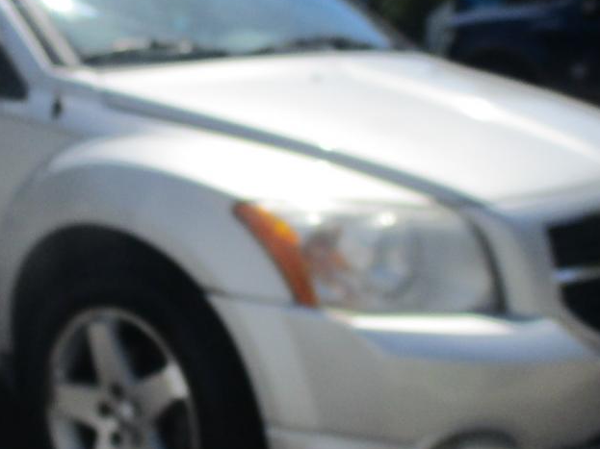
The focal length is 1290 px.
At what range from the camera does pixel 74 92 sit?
322 centimetres

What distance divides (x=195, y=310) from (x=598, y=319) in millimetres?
881

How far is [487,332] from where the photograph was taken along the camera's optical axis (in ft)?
8.72

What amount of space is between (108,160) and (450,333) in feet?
3.02

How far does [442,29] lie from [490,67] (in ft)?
3.09

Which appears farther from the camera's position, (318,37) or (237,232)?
(318,37)

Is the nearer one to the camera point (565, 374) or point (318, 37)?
point (565, 374)

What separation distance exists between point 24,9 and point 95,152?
612 mm

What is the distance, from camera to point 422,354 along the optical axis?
2611mm

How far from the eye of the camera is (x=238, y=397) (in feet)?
9.09

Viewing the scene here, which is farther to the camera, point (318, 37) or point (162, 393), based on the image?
point (318, 37)

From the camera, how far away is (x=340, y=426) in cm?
267

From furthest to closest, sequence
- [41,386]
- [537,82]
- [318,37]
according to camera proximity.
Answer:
[537,82] → [318,37] → [41,386]

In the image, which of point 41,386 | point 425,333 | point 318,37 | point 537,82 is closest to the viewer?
point 425,333

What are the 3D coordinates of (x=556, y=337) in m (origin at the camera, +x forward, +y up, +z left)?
(2.72, -0.23, -0.52)

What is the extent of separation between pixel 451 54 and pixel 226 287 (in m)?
8.49

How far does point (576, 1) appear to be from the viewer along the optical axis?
10.2m

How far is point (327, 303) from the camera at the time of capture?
266 centimetres

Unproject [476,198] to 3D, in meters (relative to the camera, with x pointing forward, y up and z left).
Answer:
(2.78, 0.05, -0.37)

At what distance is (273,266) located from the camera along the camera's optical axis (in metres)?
2.68

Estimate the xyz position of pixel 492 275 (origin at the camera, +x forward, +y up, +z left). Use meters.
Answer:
(2.73, -0.11, -0.40)

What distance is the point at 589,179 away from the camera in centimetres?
304

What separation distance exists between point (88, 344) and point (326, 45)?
138 cm
